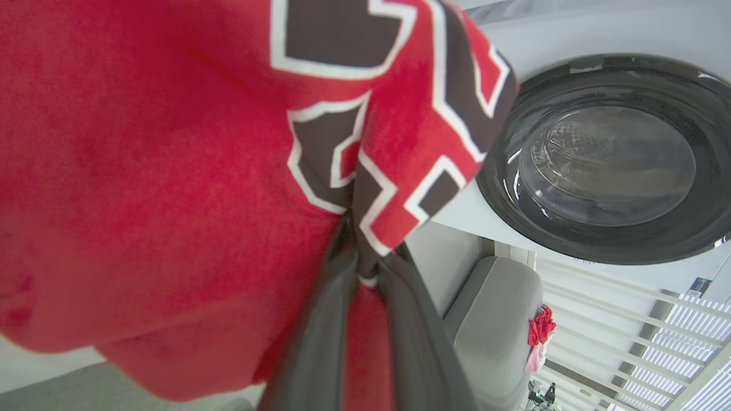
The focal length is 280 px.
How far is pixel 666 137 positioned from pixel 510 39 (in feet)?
0.988

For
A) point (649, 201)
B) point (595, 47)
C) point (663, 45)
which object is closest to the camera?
point (663, 45)

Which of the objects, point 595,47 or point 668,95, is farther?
point 595,47

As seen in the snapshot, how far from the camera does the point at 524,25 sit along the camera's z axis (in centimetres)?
47.7

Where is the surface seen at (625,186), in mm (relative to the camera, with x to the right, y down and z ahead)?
(478, -29, 493)

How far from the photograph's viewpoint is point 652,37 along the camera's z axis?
0.381 m

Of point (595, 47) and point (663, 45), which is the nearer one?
point (663, 45)

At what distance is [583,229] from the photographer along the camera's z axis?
0.572 meters

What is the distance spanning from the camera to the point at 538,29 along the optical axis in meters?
0.469

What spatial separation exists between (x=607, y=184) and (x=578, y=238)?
0.124 metres

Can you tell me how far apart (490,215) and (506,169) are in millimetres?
131

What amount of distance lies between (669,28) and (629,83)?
8.2cm

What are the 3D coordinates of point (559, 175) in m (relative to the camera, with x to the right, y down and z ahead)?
(0.401, -0.055, 0.563)

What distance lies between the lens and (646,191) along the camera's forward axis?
1.543 feet

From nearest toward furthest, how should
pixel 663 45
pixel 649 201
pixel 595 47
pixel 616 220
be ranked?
pixel 663 45 < pixel 595 47 < pixel 649 201 < pixel 616 220

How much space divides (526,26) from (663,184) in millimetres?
354

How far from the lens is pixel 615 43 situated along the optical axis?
0.411 m

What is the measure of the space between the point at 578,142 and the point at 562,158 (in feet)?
0.139

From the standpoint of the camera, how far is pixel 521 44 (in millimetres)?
497

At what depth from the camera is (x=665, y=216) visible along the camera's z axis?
1.527 feet

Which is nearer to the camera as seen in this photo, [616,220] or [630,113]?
[630,113]

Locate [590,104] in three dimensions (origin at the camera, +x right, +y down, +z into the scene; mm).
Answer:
(387, -167, 463)

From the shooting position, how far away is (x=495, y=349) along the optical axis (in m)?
1.094
